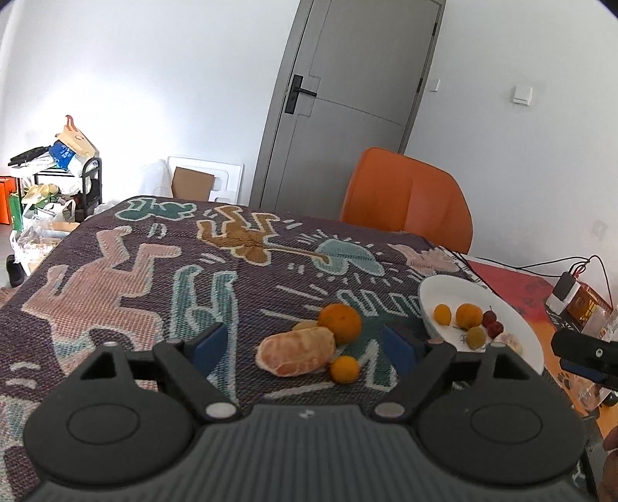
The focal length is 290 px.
Question: how far past the peeled mandarin @ x=296, y=351 is the point at x=198, y=27, depth-wise
Answer: 901 mm

Question: How far does the small kumquat @ x=344, y=369 lie from the point of view of this shot?
Answer: 225 mm

Question: I need to know which of the white plate @ x=529, y=344 and the patterned woven tablecloth @ x=116, y=285 is farther from the camera.
Answer: The white plate

Question: The whole orange @ x=340, y=323 or the point at x=260, y=122: which one is nearer the camera?
Answer: The whole orange @ x=340, y=323

